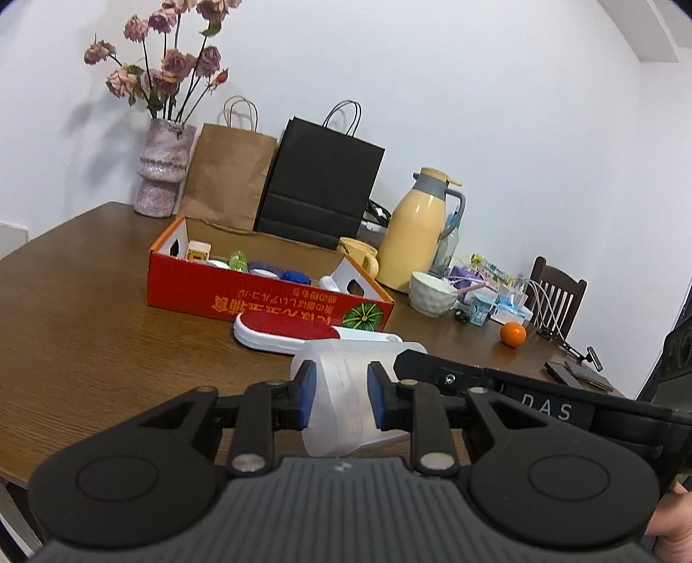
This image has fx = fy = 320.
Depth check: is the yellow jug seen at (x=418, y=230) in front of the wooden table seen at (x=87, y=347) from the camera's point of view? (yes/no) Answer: no
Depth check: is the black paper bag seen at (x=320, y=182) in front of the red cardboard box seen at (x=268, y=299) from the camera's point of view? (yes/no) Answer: no
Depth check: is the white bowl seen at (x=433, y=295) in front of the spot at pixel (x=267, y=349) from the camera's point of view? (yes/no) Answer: no
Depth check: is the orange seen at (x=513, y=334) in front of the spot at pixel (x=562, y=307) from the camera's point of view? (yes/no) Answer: yes
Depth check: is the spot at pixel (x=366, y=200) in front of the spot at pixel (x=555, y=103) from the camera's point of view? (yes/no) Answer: yes
